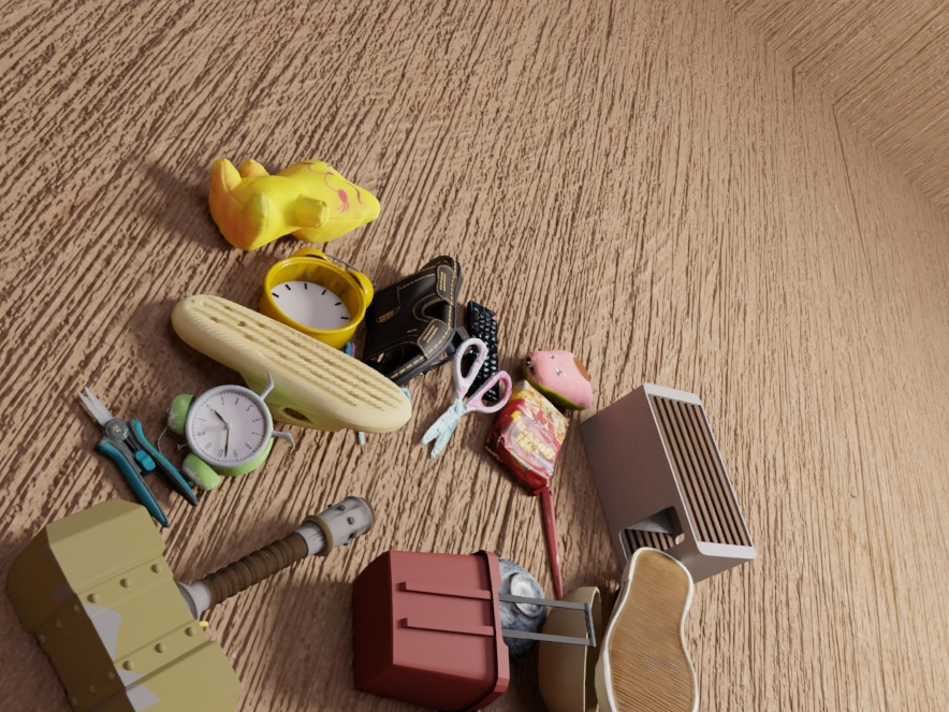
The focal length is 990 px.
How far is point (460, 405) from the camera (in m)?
1.150
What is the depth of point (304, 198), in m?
1.077
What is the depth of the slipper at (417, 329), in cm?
112.9
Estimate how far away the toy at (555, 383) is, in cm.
128.9
